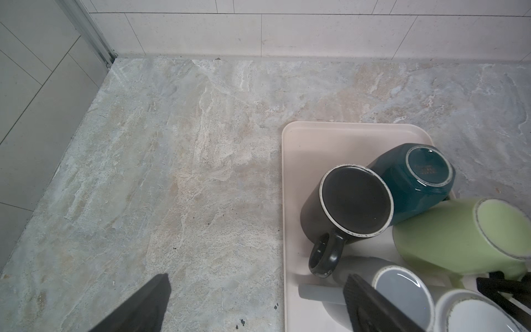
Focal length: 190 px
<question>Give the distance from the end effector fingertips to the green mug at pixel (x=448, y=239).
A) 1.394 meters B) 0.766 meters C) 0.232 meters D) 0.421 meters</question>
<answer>C</answer>
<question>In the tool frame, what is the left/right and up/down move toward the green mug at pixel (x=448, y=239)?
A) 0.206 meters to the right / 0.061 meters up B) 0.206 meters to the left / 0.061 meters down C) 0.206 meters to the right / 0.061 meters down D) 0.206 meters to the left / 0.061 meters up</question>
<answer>C</answer>
